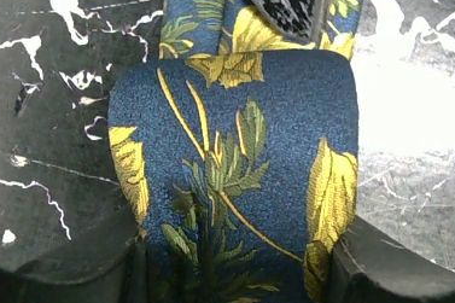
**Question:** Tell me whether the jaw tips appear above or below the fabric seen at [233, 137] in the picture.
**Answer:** The jaw tips appear below the fabric seen at [233, 137] in the picture.

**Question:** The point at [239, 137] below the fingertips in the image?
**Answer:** No.

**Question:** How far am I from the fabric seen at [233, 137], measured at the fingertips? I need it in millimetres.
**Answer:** It's 60 mm.

